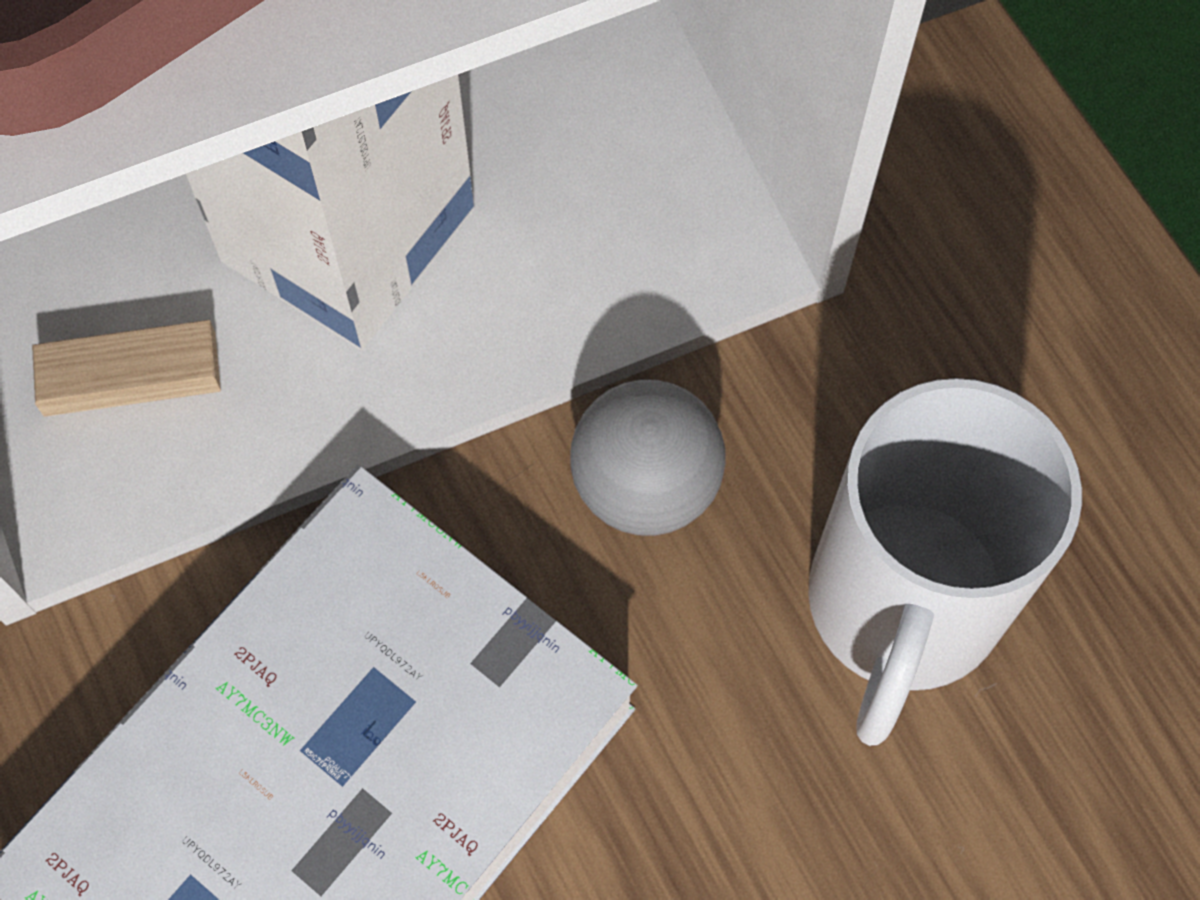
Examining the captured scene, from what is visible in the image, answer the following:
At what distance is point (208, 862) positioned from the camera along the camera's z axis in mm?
619

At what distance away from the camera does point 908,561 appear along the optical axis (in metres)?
0.691

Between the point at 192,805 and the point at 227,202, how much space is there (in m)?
0.211

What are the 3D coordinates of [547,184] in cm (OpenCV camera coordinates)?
(-2.1, -10.6, 74.0)

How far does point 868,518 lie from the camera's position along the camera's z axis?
697 mm

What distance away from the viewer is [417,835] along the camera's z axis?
0.622 metres

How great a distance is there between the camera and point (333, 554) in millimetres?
659

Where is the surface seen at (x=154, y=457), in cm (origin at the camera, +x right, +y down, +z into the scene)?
(-16.7, 0.3, 69.7)

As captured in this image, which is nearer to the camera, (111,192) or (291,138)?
(111,192)

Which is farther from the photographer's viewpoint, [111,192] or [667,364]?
[667,364]

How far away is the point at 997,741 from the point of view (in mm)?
670

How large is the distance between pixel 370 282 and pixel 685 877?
0.242 meters

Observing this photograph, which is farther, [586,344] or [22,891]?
[586,344]

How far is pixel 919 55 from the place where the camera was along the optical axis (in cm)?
77.7

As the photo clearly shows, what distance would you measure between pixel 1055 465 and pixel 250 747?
0.284 meters

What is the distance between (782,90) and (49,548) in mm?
316

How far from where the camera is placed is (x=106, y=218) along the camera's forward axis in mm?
734
